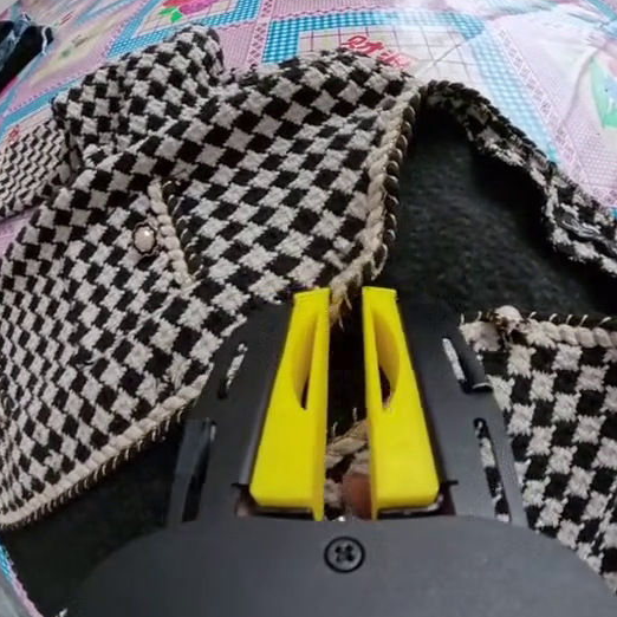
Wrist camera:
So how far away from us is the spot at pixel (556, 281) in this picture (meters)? 0.133 meters
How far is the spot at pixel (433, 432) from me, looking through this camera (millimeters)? 69 millimeters
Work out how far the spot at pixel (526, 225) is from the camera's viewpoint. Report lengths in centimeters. 14.4 centimeters
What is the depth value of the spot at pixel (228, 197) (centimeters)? 18.0 centimeters
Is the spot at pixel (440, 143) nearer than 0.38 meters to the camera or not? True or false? true
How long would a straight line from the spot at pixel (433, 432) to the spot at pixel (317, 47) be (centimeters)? 29.4 centimeters
